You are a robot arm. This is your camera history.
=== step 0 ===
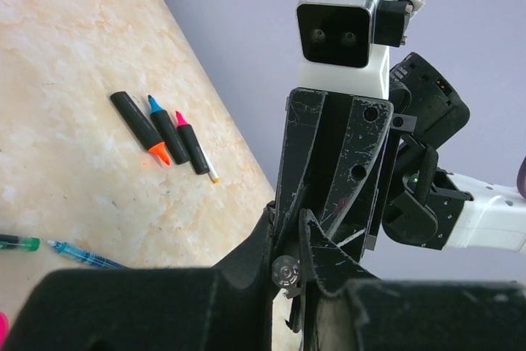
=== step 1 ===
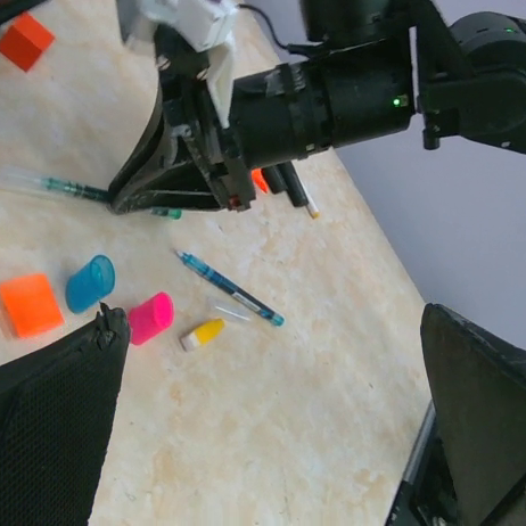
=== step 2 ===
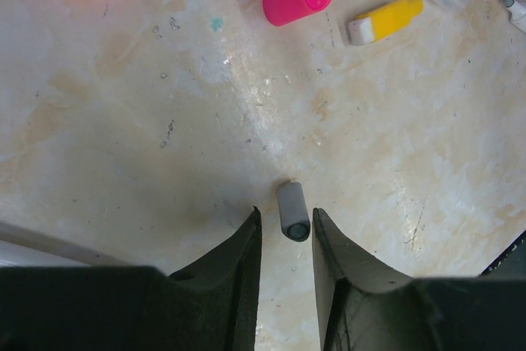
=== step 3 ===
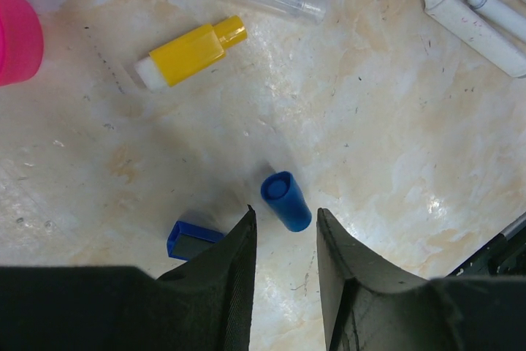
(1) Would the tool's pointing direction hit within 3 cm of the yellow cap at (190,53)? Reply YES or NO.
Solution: NO
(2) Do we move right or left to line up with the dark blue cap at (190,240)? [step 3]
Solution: left
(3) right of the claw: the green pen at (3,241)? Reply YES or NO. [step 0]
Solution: NO
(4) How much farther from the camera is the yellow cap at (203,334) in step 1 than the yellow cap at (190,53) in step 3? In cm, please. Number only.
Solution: 24.7
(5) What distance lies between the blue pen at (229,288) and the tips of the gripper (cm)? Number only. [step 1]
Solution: 26.7
